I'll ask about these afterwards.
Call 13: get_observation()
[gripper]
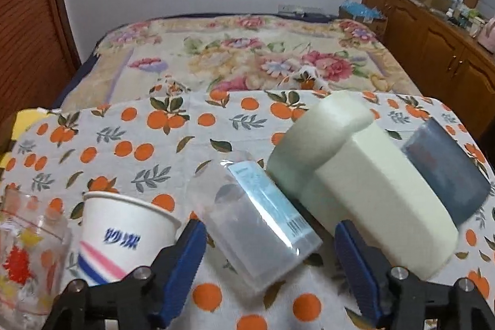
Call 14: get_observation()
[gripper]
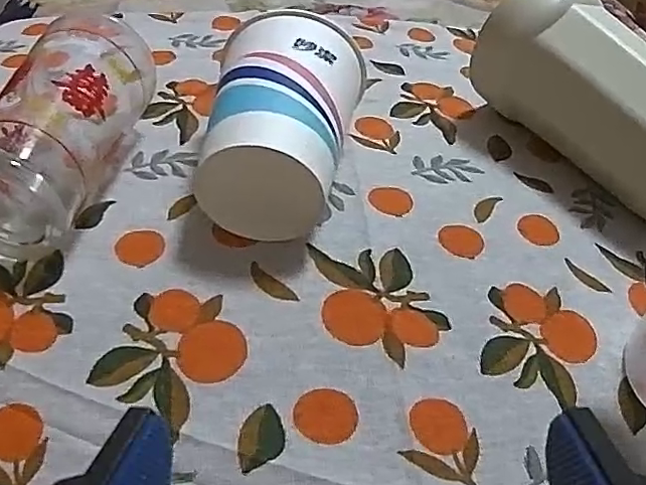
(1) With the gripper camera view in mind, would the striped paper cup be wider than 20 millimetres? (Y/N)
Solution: Y
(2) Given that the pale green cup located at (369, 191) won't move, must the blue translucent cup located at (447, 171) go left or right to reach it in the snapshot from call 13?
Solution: Left
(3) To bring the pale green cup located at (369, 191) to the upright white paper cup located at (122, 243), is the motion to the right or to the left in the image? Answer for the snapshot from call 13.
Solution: Left
